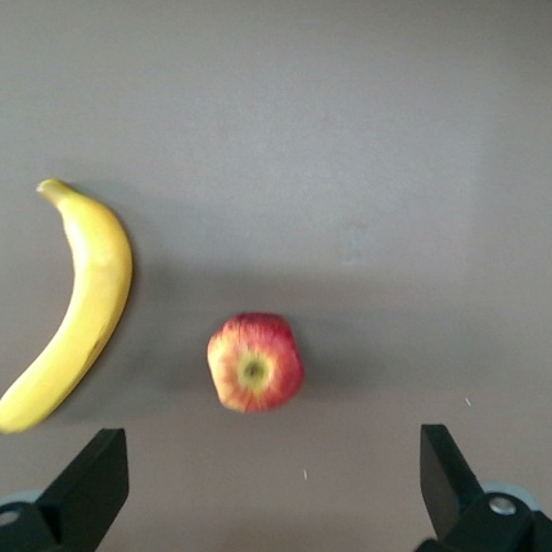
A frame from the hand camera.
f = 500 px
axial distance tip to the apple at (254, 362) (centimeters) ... 18.0
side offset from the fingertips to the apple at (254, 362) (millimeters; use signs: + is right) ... -27
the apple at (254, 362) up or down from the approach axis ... down
